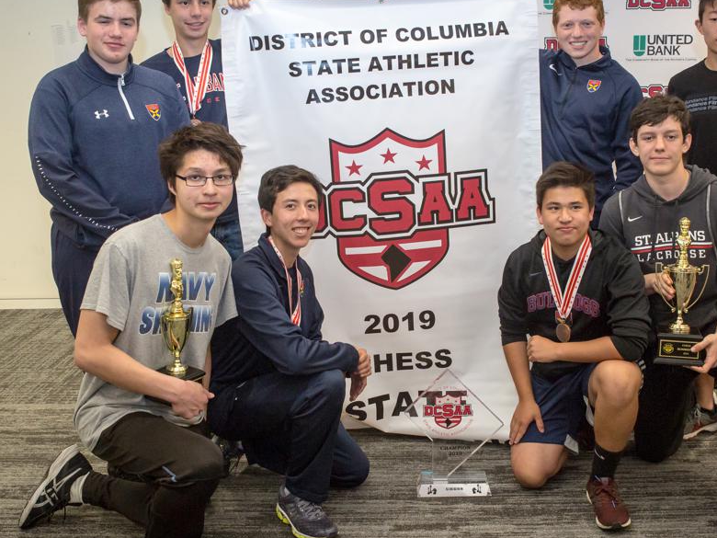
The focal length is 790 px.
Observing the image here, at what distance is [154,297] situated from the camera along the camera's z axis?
220 cm

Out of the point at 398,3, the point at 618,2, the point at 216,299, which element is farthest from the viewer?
the point at 618,2

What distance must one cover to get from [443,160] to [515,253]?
0.48 metres

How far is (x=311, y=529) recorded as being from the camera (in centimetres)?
241

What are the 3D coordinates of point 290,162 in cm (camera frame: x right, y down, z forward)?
(-25, -40, 297)

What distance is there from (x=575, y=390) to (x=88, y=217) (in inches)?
68.1

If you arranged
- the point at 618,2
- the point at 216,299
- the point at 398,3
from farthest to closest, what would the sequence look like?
the point at 618,2, the point at 398,3, the point at 216,299

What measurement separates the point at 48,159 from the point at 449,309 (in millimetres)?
1506

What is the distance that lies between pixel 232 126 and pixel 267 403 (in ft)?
3.45

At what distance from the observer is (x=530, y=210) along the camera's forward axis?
297 cm

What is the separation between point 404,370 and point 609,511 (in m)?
0.98

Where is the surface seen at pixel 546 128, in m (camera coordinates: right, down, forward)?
(0.72, -0.54, 3.01)

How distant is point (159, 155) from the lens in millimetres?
2303

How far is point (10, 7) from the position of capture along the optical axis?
5.03 meters

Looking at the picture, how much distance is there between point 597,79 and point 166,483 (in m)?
2.08

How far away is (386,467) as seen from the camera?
291 cm

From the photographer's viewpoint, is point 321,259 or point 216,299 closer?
point 216,299

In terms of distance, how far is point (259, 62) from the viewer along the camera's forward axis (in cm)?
293

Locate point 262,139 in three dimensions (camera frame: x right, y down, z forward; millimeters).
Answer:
(-354, -479, 2946)

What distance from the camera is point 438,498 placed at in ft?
8.71

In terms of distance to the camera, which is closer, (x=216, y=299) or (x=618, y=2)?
(x=216, y=299)

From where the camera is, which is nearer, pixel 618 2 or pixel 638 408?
pixel 638 408

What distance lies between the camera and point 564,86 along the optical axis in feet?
9.76
